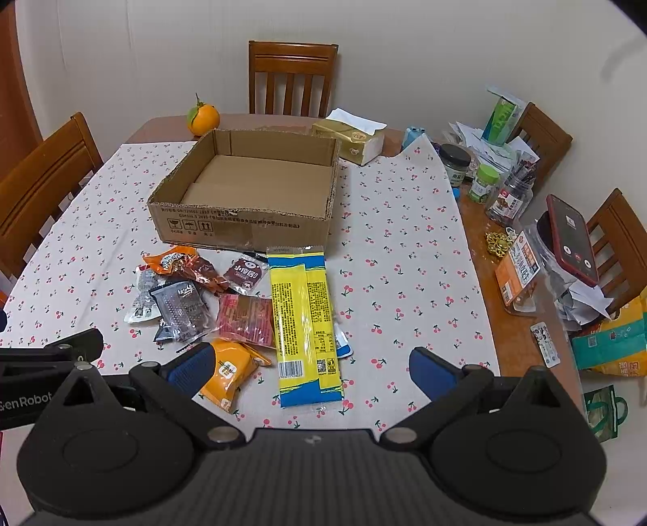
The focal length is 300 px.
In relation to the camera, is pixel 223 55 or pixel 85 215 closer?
pixel 85 215

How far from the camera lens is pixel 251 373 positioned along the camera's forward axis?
0.316 m

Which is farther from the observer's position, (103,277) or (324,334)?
(103,277)

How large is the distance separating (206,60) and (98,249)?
1197 mm

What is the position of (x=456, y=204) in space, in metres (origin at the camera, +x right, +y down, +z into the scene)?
(0.265, -0.135, 0.502)

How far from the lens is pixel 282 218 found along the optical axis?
0.363 m

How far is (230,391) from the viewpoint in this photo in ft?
0.924

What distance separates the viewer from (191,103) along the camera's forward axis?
126.3 centimetres

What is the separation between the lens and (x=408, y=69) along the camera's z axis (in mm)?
1088

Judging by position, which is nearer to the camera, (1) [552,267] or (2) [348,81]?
(1) [552,267]

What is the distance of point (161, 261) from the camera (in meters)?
0.384

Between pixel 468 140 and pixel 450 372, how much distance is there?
126.2 cm

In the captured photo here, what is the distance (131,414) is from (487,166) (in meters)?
0.681

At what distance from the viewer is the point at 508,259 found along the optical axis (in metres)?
0.394

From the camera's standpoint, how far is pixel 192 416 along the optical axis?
0.200 ft

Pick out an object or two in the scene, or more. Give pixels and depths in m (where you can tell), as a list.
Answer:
- orange (202,117): 0.591 m
- long yellow pack (305,323): 0.323 m
- phone (572,239)
- tissue box (349,137): 0.557 m
- red packet (247,318): 0.317 m

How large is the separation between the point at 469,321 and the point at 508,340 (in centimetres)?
7.5

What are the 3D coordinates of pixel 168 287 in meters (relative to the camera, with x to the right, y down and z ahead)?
(-0.178, 0.013, 0.340)
